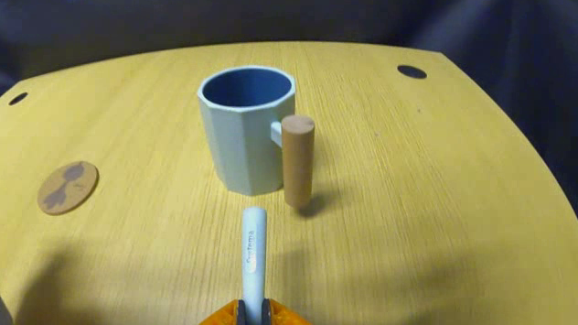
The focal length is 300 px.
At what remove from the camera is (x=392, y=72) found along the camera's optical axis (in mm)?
489

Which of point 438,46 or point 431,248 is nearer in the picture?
point 431,248

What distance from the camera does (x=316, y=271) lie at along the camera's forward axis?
0.694 feet

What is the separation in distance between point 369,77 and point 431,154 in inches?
8.41

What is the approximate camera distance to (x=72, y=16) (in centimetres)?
42.3

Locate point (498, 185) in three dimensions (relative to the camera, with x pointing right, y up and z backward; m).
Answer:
(0.253, -0.025, -0.284)

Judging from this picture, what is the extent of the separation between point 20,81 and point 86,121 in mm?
454

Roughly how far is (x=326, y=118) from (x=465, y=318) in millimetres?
297

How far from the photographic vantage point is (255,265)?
13.7 cm

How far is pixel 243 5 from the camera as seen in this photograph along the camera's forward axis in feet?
1.63

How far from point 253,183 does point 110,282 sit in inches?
6.37

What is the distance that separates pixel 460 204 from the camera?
0.26 meters

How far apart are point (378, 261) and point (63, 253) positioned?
0.940 feet

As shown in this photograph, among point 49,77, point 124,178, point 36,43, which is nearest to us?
point 124,178

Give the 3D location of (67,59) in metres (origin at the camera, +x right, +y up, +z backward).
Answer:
(-0.502, 0.289, -0.496)

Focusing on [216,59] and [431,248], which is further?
[216,59]

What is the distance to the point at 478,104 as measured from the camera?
42.5 centimetres

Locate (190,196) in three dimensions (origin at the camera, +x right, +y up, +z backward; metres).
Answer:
(-0.093, -0.036, -0.267)

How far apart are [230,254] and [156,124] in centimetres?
23.4

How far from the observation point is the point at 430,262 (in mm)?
216

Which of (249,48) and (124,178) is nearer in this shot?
(124,178)

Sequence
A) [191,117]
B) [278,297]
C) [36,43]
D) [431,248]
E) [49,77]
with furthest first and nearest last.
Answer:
1. [49,77]
2. [36,43]
3. [191,117]
4. [431,248]
5. [278,297]

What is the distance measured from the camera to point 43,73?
0.50 meters
